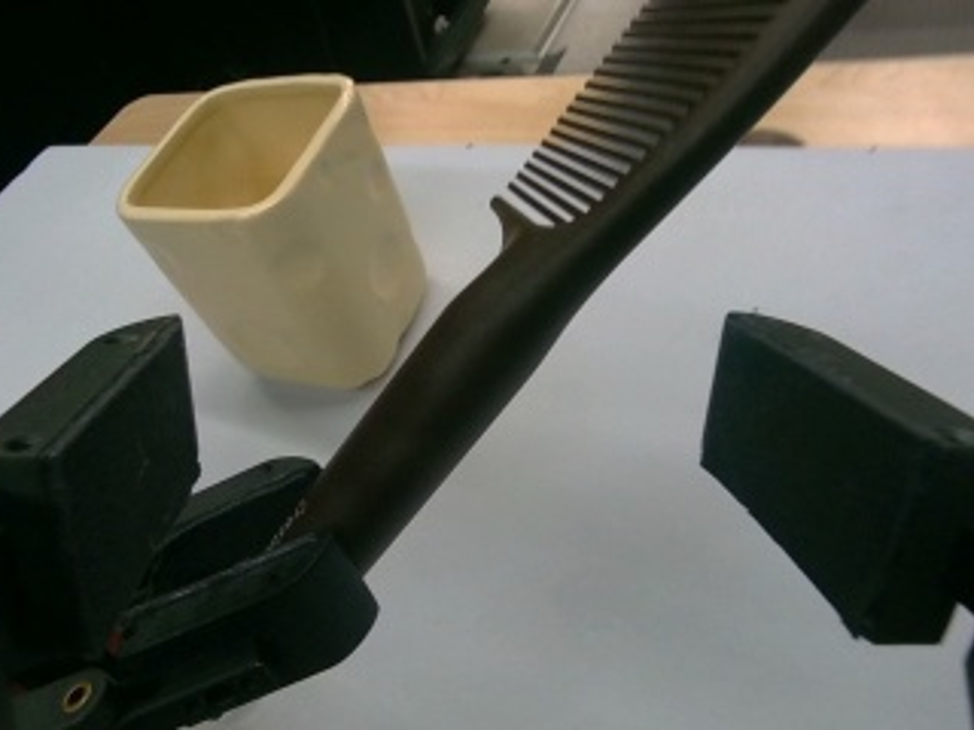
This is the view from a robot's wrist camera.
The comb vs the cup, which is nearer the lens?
comb
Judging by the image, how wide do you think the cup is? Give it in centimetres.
13.4
